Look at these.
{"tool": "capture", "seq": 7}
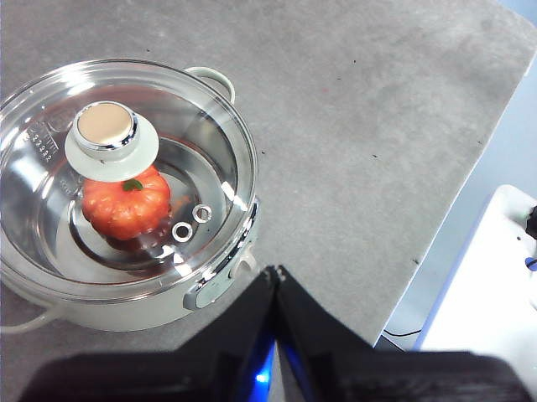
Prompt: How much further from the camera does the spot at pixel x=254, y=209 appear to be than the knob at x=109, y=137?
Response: about 7.7 cm

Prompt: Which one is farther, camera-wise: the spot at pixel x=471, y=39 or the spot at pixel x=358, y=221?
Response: the spot at pixel x=471, y=39

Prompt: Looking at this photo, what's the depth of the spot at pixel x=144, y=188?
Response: about 36.3 cm

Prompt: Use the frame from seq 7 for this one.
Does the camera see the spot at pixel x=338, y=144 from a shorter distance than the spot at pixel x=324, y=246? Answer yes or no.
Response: no

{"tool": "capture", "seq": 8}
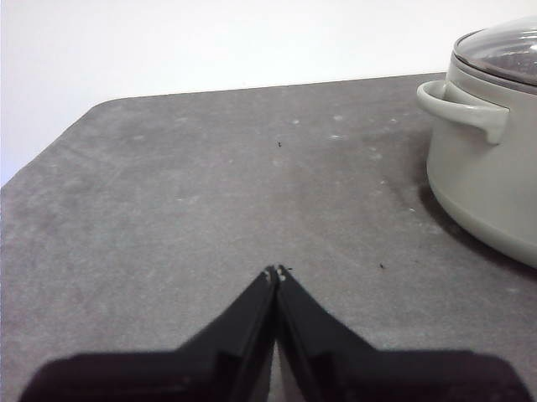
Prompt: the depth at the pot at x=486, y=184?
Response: about 27.1 cm

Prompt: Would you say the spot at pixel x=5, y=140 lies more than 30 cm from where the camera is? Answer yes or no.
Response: yes

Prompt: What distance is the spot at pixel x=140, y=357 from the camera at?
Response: about 5.6 cm

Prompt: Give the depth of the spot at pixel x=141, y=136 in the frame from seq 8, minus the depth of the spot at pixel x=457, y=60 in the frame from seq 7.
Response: -10.2 cm

